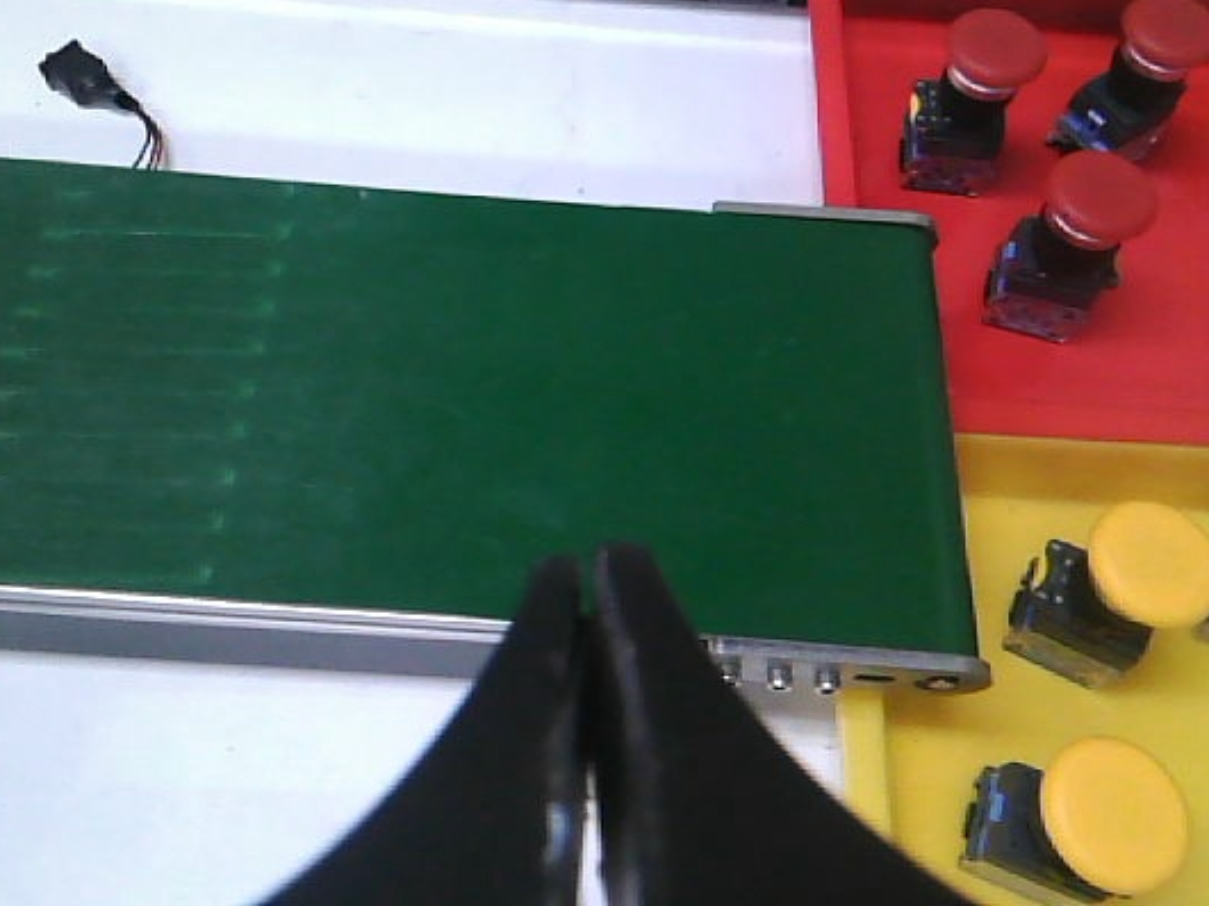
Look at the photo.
the red button at (996, 51) aperture needed: 35 mm
camera range to the red button at (996, 51): 420 mm
